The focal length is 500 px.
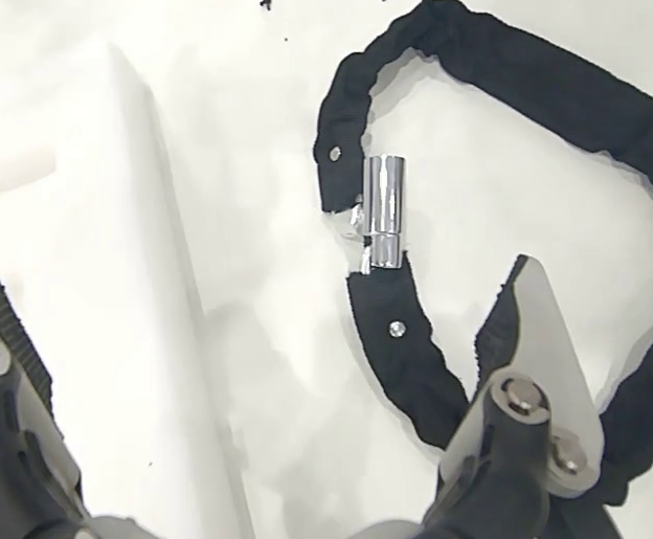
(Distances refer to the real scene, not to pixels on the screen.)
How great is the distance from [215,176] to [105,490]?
0.540 ft

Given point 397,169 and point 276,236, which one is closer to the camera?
point 397,169

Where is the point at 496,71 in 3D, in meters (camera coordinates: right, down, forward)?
(0.083, -0.097, 0.251)

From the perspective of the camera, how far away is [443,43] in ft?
0.846

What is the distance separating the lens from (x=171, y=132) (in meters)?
0.288

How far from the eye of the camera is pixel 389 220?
8.50 inches

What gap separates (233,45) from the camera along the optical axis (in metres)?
0.300

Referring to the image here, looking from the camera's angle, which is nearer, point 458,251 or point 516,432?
point 516,432

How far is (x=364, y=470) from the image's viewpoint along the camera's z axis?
21.9 centimetres

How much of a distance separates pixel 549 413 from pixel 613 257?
0.565 ft

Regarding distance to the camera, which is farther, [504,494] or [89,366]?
[89,366]

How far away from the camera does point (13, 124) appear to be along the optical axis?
260mm

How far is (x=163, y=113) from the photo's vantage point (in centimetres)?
29.3

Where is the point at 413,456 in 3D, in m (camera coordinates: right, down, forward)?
(0.036, 0.077, 0.219)

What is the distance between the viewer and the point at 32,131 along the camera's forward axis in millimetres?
257

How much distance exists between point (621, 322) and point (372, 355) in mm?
104

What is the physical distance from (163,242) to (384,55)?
0.487 feet
